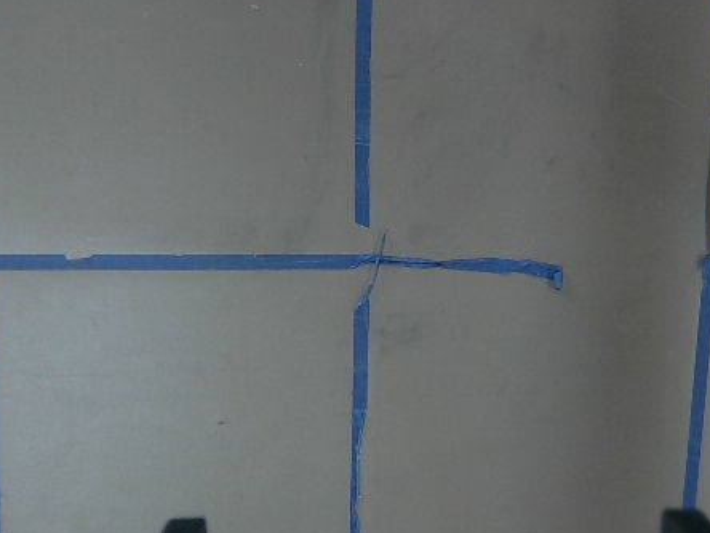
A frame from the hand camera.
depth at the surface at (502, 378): 19.9 inches
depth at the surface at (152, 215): 18.8 inches
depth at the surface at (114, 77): 18.2 inches
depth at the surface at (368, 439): 20.0 inches
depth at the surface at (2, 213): 18.6 inches
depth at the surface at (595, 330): 19.8 inches
